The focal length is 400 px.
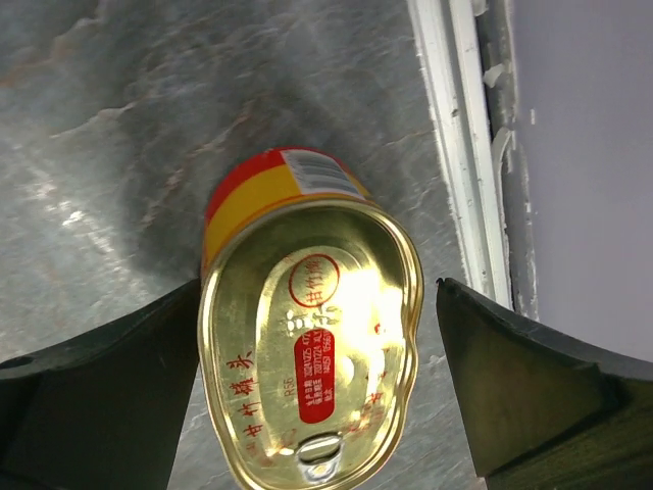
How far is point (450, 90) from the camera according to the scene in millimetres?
193

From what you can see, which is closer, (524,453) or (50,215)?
(524,453)

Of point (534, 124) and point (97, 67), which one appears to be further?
point (534, 124)

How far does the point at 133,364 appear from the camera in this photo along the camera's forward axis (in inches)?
3.59

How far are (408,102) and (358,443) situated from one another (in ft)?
0.38

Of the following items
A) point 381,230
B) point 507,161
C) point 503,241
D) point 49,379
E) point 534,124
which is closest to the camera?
point 49,379

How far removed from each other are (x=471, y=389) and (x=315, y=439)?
0.05m

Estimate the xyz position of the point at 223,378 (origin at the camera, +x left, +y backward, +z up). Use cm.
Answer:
(2.9, -11.1, -3.7)

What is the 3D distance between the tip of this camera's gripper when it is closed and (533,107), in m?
0.14

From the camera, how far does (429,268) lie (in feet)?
0.59

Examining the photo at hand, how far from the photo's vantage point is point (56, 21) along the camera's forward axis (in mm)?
98

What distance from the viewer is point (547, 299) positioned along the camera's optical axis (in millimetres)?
281

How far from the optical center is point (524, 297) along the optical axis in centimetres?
29.8

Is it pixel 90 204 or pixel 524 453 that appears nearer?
pixel 524 453

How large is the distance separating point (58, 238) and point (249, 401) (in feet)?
0.26

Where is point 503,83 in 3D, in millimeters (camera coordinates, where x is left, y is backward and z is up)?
(-90, -202, 83)

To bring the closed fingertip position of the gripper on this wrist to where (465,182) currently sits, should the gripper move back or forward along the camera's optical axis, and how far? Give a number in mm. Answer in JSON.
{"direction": "forward", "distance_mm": 73}

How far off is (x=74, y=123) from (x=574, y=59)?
184 millimetres

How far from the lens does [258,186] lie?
0.374ft

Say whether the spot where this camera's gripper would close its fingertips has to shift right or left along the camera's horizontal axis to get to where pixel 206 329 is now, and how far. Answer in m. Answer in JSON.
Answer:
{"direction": "left", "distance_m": 0.030}

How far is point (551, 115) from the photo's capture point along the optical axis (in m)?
0.19

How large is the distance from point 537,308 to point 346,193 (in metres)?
0.25

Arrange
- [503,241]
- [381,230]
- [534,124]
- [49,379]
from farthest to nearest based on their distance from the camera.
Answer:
[503,241]
[534,124]
[381,230]
[49,379]

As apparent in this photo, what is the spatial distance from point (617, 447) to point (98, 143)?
138 mm

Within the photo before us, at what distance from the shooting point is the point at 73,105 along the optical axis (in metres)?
0.11

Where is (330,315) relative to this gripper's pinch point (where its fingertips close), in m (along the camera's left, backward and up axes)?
(-0.003, 0.033, -0.003)

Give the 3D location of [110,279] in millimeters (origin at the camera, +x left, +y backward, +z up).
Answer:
(76, -139, -12)
